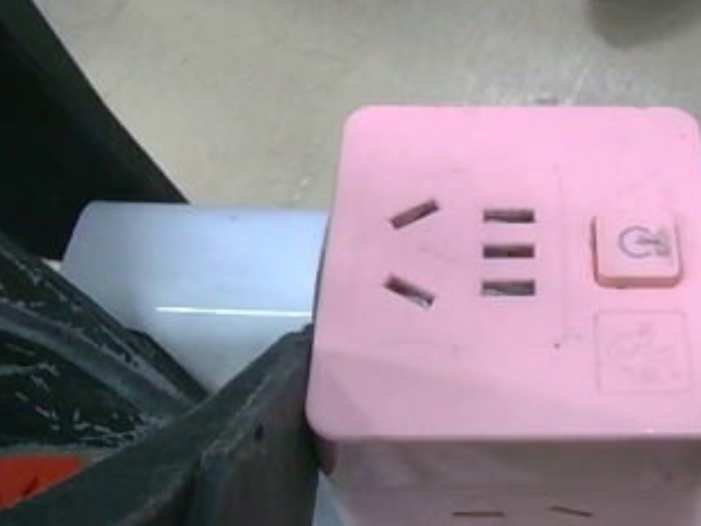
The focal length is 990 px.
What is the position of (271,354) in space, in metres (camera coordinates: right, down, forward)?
(-0.010, 0.012, 0.142)

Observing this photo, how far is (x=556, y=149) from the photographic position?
0.492ft

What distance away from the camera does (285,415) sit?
0.411 ft

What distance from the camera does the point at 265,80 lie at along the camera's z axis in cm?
32.8

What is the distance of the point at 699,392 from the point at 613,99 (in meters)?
0.162

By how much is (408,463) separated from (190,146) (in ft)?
0.706

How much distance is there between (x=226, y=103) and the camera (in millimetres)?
332

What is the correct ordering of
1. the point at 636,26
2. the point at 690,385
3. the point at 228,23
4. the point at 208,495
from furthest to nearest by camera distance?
the point at 228,23 > the point at 636,26 > the point at 690,385 > the point at 208,495

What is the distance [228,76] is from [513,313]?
219mm

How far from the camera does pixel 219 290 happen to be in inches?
6.44

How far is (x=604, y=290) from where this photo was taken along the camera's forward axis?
0.448ft

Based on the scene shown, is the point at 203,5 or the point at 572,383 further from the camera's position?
the point at 203,5

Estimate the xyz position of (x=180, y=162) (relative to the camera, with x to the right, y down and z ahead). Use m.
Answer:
(-0.053, -0.033, 0.333)

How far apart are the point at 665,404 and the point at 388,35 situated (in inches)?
8.24

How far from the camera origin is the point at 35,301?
14.5cm

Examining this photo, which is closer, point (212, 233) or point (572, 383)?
point (572, 383)

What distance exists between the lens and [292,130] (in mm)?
318

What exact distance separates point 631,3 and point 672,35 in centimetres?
1.7

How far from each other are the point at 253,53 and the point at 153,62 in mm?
39

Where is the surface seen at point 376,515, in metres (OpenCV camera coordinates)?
(0.005, 0.038, 0.155)

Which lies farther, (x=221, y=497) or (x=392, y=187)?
(x=392, y=187)

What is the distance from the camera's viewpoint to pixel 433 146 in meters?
0.154

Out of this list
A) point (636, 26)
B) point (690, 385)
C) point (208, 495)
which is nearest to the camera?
point (208, 495)
